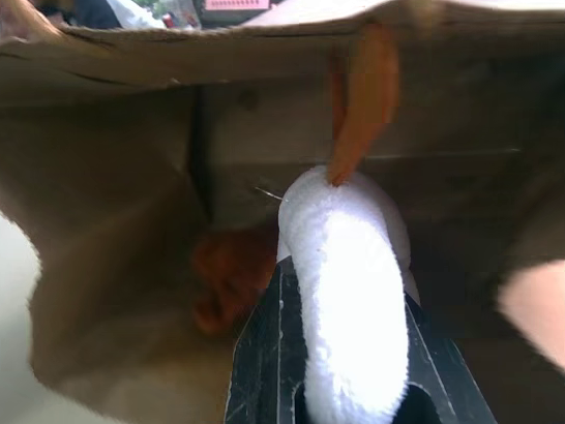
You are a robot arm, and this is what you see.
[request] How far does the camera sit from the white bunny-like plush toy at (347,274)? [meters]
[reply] Approximately 0.060 m
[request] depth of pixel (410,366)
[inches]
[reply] Approximately 2.2 in
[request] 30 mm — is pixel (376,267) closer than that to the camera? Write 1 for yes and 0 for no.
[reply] 0
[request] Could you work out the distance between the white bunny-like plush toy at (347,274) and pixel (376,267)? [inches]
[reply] Approximately 0.2 in
